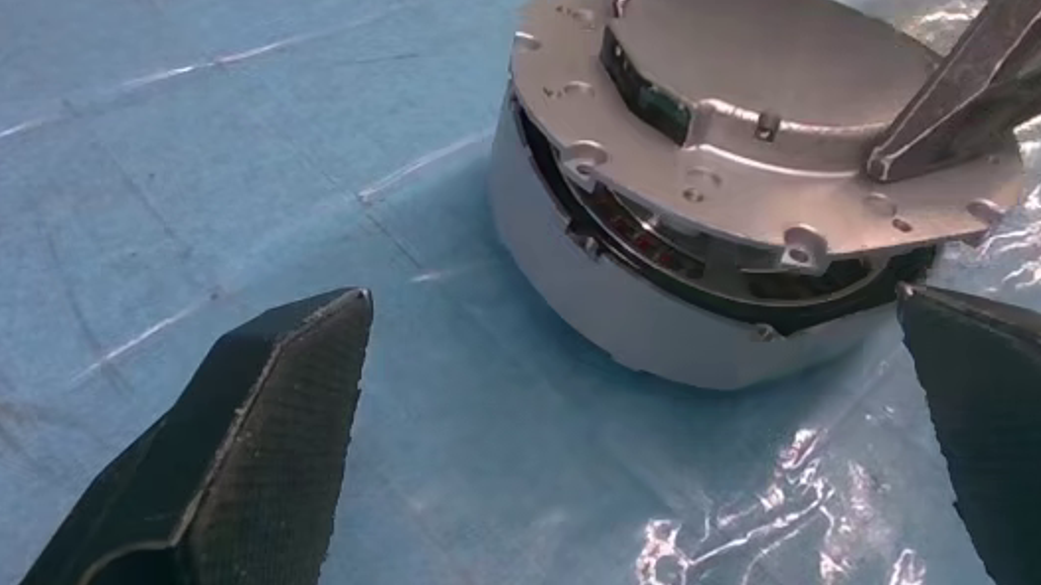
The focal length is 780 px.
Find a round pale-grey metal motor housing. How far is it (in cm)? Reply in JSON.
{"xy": [686, 198], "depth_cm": 11.2}
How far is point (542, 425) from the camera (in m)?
0.142
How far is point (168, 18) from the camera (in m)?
0.210
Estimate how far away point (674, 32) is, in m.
0.134
